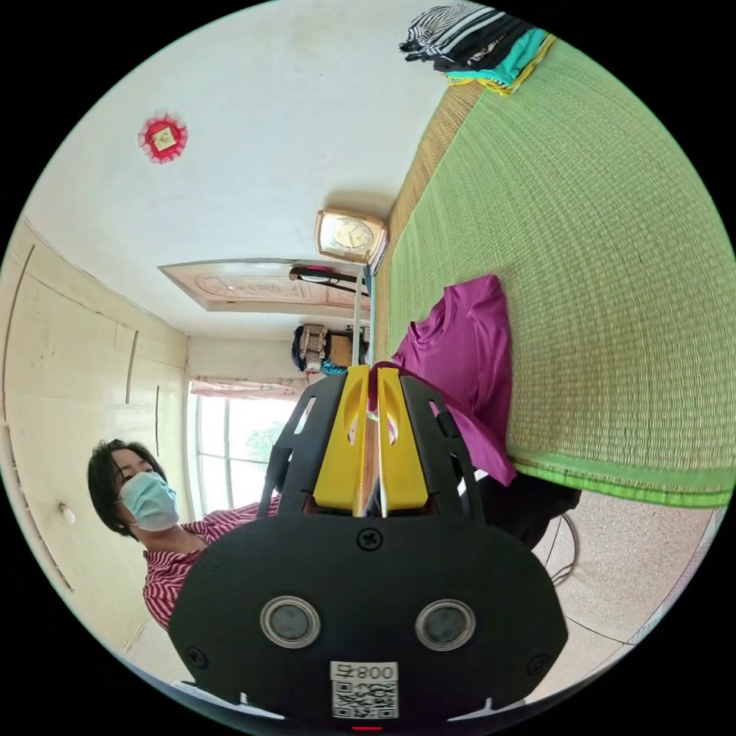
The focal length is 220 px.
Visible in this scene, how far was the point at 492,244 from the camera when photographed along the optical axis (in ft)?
0.742

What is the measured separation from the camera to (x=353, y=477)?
0.066 meters

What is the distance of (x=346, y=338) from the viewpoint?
2090mm

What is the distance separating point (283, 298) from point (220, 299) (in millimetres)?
565

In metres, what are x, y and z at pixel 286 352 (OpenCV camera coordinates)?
(-0.939, -0.268, 2.415)

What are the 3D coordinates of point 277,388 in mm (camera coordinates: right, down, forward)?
(-1011, 148, 2315)

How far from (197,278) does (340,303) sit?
3.618 feet

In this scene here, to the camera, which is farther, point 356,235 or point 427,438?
point 356,235

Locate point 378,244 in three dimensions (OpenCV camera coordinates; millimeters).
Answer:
(48, -529, 785)

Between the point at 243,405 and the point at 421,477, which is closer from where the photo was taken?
the point at 421,477

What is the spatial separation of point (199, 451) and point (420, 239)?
3305 mm

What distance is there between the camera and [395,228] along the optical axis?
0.637 metres

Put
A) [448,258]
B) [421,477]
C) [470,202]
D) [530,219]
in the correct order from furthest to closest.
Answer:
[448,258]
[470,202]
[530,219]
[421,477]

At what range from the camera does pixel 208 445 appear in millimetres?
2338

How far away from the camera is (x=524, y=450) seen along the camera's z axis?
16.6 cm

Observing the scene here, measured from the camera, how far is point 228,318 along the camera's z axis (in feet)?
5.801

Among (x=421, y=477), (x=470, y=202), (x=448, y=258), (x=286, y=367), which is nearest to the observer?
(x=421, y=477)

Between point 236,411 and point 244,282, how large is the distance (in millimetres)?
1820

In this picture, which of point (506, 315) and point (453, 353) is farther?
point (453, 353)

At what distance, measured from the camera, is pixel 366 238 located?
79.4 centimetres

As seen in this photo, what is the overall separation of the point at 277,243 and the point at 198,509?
3.445 metres

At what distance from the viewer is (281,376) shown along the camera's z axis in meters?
2.385

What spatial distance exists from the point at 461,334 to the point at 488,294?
0.080 m
